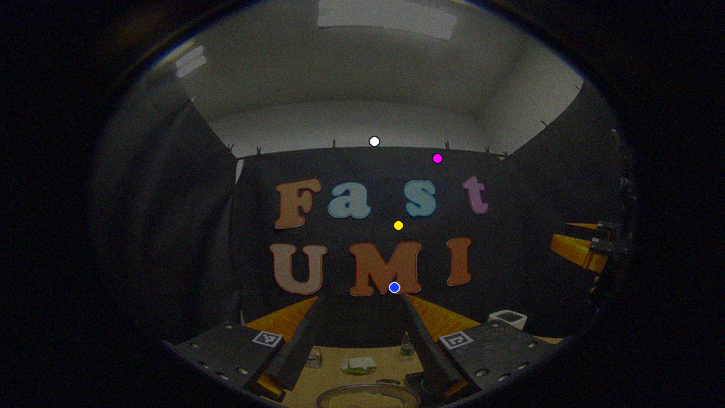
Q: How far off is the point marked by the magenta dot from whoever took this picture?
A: Somewhere near 44.4 inches.
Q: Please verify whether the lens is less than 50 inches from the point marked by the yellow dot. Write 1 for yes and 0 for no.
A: 1
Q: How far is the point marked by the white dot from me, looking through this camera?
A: 84.7 inches, roughly.
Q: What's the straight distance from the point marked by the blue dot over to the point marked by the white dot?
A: Estimated: 76.0 inches.
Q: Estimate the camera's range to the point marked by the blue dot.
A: Approximately 32.9 inches.
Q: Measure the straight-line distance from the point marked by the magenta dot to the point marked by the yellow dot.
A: Estimated: 24.1 inches.
